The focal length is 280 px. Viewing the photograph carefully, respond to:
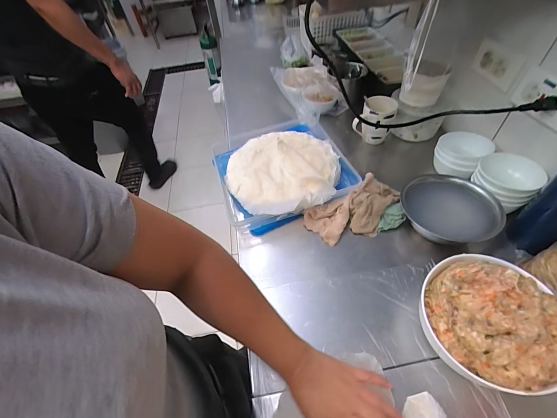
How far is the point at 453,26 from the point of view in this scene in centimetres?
45.2

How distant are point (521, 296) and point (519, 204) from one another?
0.818 ft

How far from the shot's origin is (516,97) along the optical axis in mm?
514

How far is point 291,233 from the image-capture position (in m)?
0.608

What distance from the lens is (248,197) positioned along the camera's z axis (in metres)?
0.609

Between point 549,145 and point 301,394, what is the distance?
0.592 metres

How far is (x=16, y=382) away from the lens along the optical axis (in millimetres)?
126

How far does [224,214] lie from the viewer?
6.054 ft

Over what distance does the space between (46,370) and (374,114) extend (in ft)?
2.281

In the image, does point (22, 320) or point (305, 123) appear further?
point (305, 123)

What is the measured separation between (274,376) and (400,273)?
0.278m

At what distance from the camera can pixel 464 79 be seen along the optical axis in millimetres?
614

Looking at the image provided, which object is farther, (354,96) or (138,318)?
(354,96)

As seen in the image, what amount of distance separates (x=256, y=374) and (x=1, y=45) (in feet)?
4.930

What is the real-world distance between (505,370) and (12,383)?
455 mm

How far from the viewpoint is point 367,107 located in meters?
0.682

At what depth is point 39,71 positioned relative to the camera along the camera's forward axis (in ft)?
3.651

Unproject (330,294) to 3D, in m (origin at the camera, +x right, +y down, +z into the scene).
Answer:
(0.094, 0.153, 0.497)

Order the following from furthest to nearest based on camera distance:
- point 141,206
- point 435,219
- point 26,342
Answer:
point 435,219 → point 141,206 → point 26,342

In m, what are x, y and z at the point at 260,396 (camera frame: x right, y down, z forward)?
(-0.027, 0.280, 0.415)

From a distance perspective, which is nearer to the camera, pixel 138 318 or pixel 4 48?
pixel 138 318

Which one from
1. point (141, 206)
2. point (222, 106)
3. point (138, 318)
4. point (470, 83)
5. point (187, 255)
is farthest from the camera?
point (222, 106)

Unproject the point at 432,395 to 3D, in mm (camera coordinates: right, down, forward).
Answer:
(218, 264, 393)
